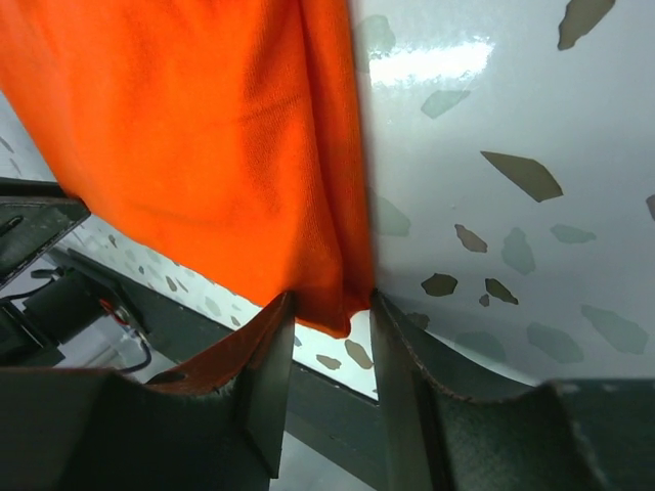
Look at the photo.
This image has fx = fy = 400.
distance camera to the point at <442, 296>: 12.6cm
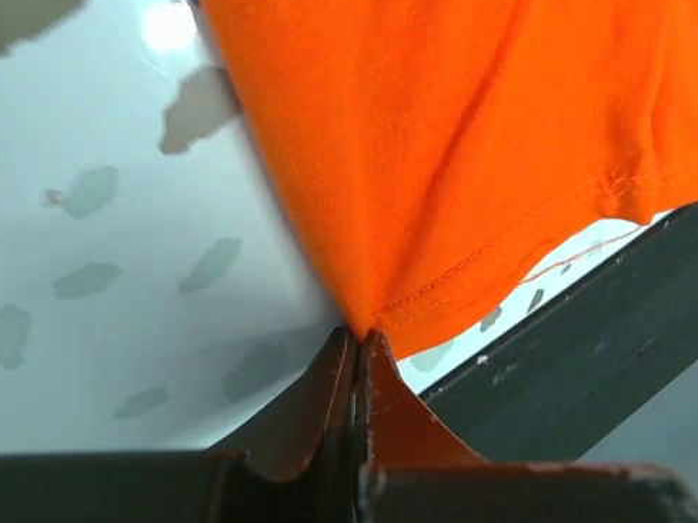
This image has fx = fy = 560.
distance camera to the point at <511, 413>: 21.1cm
